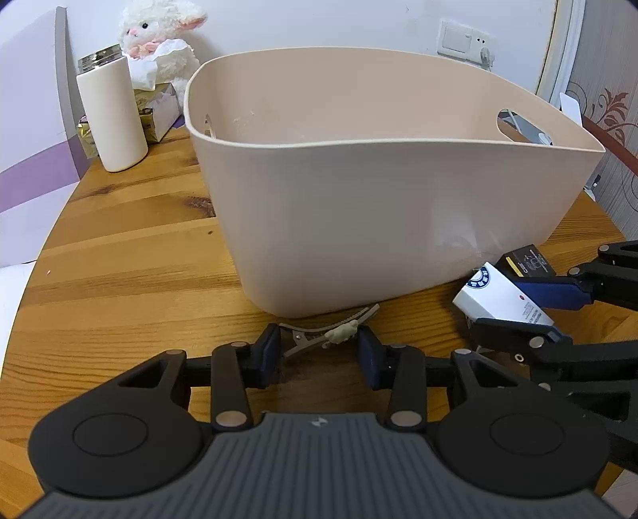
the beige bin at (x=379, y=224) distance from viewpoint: 115 mm
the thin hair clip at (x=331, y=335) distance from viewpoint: 144 mm
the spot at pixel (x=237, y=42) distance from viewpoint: 439 mm
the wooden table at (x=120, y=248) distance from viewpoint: 210 mm
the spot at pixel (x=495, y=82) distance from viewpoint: 238 mm
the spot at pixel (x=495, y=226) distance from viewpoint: 144 mm
